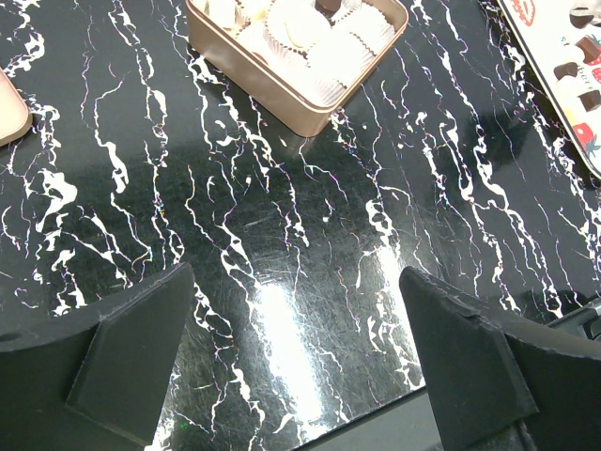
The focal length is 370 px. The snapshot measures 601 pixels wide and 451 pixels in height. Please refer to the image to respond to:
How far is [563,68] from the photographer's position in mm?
522

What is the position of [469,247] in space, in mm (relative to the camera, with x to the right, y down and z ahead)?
(197, 22, 429)

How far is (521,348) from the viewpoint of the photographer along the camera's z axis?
0.07m

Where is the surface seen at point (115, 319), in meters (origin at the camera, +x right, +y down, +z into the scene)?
(-0.044, 0.022, 0.086)

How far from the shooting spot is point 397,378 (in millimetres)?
372

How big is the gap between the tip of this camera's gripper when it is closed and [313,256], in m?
0.23

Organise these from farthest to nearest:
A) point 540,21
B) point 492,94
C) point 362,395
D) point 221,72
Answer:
point 540,21
point 492,94
point 221,72
point 362,395

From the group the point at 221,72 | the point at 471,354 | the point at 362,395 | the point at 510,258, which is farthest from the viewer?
the point at 510,258

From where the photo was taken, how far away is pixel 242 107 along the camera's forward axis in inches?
15.56

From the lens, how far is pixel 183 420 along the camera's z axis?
0.31 meters

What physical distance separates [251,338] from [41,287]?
0.19 metres

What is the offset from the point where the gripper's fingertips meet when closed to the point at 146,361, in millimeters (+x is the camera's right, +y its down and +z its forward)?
(-43, 19, -45)

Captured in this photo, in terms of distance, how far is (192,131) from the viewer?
1.231ft

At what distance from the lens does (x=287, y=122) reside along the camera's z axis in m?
0.40

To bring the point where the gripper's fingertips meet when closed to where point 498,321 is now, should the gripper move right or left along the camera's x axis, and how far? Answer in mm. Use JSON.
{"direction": "right", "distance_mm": 51}

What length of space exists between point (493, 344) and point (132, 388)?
0.09 metres

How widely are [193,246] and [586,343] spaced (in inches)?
12.54

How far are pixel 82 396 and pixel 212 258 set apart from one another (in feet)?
0.92

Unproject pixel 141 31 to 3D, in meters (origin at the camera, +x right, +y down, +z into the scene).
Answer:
(-0.171, -0.210, 0.386)

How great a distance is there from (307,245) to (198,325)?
131mm

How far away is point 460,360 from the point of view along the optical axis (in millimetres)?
100

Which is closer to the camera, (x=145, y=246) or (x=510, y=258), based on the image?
(x=145, y=246)

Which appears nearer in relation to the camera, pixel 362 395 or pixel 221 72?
pixel 362 395

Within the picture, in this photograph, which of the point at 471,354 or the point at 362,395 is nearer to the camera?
the point at 471,354

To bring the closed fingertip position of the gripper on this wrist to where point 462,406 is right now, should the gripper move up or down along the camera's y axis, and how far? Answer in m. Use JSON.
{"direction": "down", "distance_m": 0.029}

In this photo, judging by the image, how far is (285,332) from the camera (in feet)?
1.16

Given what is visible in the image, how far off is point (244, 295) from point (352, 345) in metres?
0.12
